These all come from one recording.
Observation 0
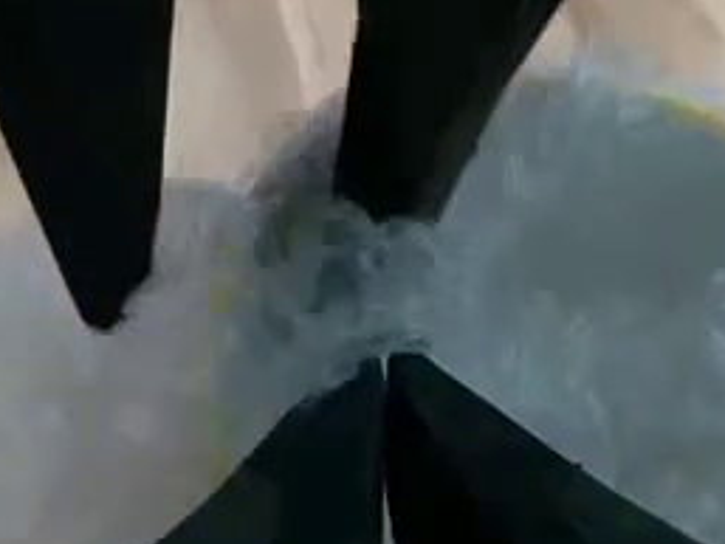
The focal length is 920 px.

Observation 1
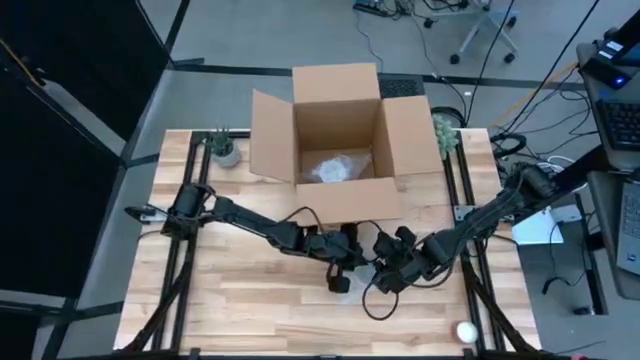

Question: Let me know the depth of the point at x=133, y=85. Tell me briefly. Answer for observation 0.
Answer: Roughly 128 millimetres from the viewpoint.

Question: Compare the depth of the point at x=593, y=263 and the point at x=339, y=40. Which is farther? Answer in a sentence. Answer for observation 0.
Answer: The point at x=339, y=40 is further away.

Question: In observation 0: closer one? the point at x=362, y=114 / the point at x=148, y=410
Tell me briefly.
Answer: Going with the point at x=362, y=114.

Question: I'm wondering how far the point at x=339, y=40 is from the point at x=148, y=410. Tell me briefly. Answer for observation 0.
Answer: roughly 134 millimetres

